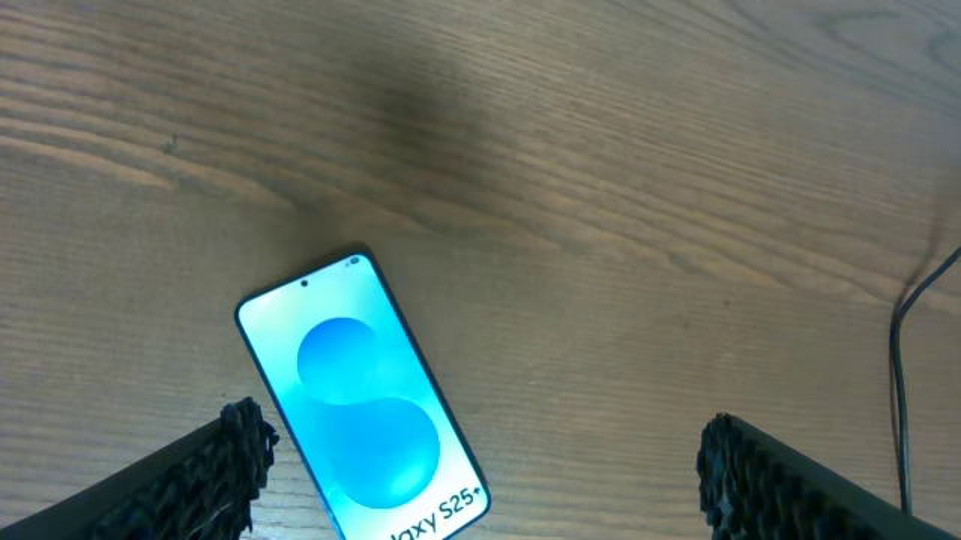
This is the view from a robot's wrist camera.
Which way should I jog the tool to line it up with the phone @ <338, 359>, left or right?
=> My answer: left.
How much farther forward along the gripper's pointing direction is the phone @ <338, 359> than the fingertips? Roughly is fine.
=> 5 inches or so.
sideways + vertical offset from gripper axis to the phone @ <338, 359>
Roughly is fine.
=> Go 3 inches to the left and 3 inches down.
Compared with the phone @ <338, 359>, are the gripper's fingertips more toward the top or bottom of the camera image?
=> The gripper's fingertips are closer to the bottom edge than the phone @ <338, 359>.
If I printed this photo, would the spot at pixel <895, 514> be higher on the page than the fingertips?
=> No.
